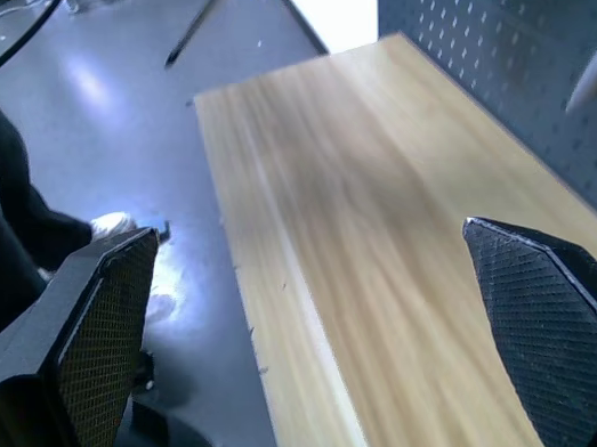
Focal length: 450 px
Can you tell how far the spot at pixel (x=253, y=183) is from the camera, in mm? 441 mm.
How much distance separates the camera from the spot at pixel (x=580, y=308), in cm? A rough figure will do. Roughly 7 cm.
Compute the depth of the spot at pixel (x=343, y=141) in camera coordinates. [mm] Maybe 468 mm.
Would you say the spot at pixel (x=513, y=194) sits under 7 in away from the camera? No.
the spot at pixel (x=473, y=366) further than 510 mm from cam No.
